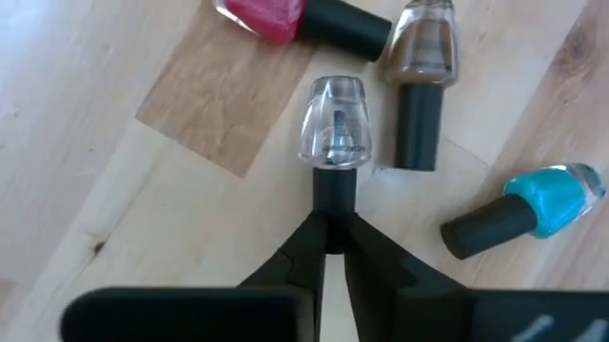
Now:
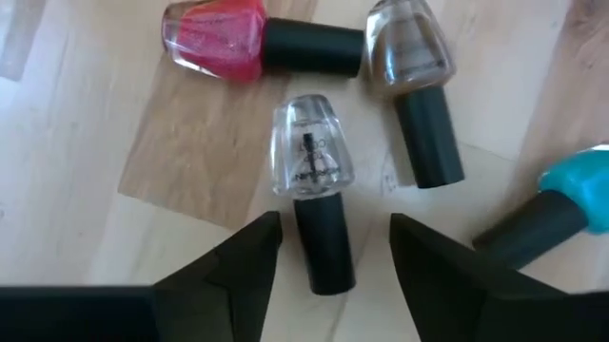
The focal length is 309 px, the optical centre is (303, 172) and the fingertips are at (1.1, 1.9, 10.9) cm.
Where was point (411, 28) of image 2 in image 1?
[435, 29]
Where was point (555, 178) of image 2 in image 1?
[520, 185]
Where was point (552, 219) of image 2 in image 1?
[508, 217]
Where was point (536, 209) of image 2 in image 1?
[499, 208]
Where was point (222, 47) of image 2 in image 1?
[265, 6]
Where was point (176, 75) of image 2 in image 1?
[213, 22]
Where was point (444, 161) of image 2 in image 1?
[424, 150]
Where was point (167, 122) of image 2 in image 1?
[196, 63]
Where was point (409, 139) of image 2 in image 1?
[401, 124]
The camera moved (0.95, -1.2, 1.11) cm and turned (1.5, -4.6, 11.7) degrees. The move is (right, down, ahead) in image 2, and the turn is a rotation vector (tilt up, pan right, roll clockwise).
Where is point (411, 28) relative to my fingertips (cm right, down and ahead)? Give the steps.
Same point in image 1: (435, 29)
Lens distortion: small
With the camera's turn undone = (435, 29) rotated by (-1.5, 4.6, -11.7) degrees = (431, 7)
Disparity in y = 7 − 28 = -21 px
Pixels from centre = 7 − 172 = -165 px
Depth = (focal length × move down − pixels from centre × move ahead) / disparity = (309 × (-1.2) − (-165) × 1.11) / (-21) = (-370.8 − (-183.15)) / (-21) = -187.65 / (-21) = 8.9 cm
Right of the camera = (x − centre x) × depth / focal length = (411 − 303) × 8.9 / 309 = 3.1 cm
Down from the camera = (y − centre y) × depth / focal length = (28 − 172) × 8.9 / 309 = -4.1 cm
From the fingertips = (right, down, depth) − fingertips = (3.1, -4.1, 8.9) − (1.1, 1.9, 10.9) = (2.0, -6.0, -2.0) cm
Between the fingers? no
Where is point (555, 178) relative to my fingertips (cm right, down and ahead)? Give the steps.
Same point in image 1: (520, 185)
Lens distortion: small
With the camera's turn undone = (520, 185) rotated by (-1.5, 4.6, -11.7) degrees = (558, 144)
Disparity in y = 144 − 178 = -34 px
Pixels from centre = 144 − 172 = -28 px
Depth = (focal length × move down − pixels from centre × move ahead) / disparity = (309 × (-1.2) − (-28) × 1.11) / (-34) = (-370.8 − (-31.08)) / (-34) = -339.72 / (-34) = 10.0 cm
Right of the camera = (x − centre x) × depth / focal length = (555 − 303) × 10.0 / 309 = 8.2 cm
Down from the camera = (y − centre y) × depth / focal length = (178 − 172) × 10.0 / 309 = 0.2 cm
From the fingertips = (right, down, depth) − fingertips = (8.2, 0.2, 10.0) − (1.1, 1.9, 10.9) = (7.1, -1.7, -0.9) cm
Between the fingers? no
